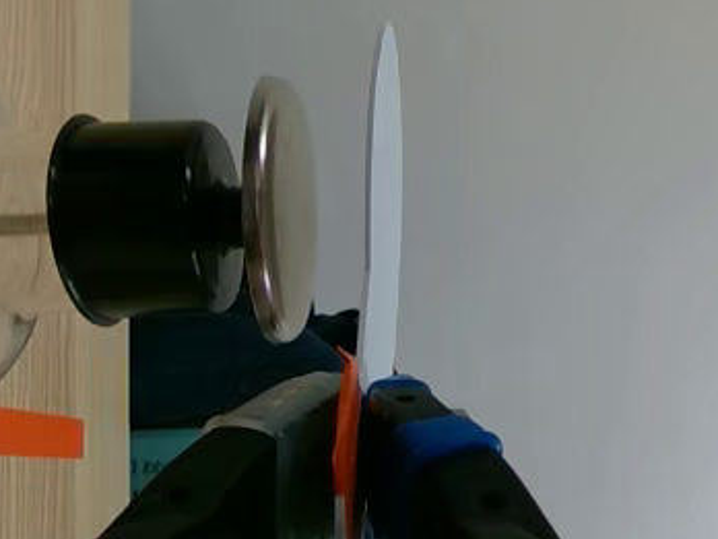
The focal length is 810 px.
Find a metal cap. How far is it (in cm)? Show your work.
Location: (279, 203)
Edge pixels: (279, 79), (279, 341)
Apparent size = 341 - 79 = 262 px
Physical size ~ 4.8 cm
Depth = focal length * physical size / apparent size = 810 * 4.8 / 262 = 14.8 cm
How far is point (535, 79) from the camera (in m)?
0.886
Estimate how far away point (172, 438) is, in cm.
53.4
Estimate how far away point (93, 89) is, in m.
0.431
